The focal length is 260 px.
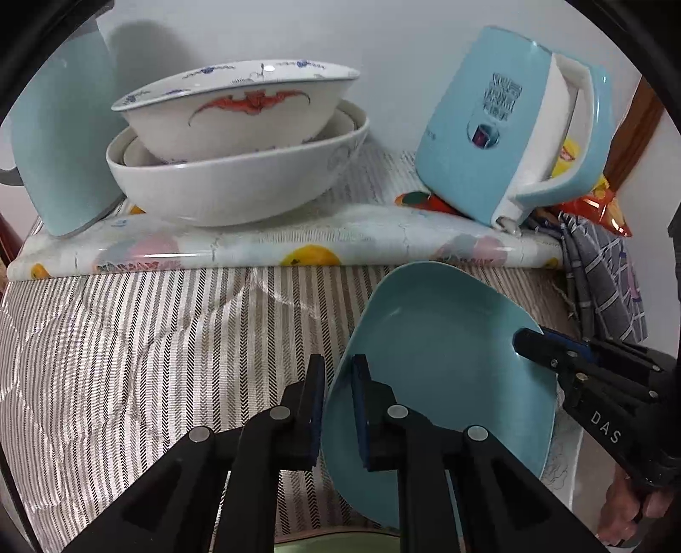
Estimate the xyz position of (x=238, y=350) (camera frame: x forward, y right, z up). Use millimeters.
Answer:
(140, -55, -31)

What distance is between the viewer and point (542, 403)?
0.407 feet

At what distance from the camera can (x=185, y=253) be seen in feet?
0.47

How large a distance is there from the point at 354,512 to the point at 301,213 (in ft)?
0.63

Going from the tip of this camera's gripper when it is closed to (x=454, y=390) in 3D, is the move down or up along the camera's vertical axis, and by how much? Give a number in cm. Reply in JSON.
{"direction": "down", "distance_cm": 2.5}

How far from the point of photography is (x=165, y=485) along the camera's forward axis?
4.5 centimetres

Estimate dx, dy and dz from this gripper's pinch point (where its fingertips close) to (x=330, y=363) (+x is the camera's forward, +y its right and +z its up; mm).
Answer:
(14, -3, -3)

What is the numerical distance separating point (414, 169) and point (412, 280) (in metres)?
0.18

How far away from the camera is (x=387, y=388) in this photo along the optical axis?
0.306 ft

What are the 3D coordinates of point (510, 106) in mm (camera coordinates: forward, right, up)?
(132, 140, 152)

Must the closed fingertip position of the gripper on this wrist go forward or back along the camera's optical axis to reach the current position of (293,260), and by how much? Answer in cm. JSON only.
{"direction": "forward", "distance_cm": 2.8}

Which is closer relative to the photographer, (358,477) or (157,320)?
(358,477)

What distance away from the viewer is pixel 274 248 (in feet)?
0.51

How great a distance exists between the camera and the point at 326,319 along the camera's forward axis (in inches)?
6.23

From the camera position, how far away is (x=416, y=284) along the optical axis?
0.493 feet

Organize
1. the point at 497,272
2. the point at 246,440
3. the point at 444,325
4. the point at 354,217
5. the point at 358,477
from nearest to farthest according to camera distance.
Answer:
the point at 246,440 < the point at 358,477 < the point at 444,325 < the point at 354,217 < the point at 497,272

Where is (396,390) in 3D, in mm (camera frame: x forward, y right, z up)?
(139, 34, -53)

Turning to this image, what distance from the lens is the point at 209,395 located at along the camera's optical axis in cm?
12.4

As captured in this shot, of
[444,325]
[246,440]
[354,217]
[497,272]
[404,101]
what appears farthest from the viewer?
[404,101]

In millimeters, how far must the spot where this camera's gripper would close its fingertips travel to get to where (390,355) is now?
35

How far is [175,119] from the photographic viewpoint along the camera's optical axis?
88 millimetres

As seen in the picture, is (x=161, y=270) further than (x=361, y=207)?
No

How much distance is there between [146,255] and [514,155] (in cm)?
28.7

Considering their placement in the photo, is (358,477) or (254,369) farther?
(254,369)

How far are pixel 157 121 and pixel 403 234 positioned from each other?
16.7 cm

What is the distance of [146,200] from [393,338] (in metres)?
0.16

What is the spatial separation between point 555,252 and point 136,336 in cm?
37.6
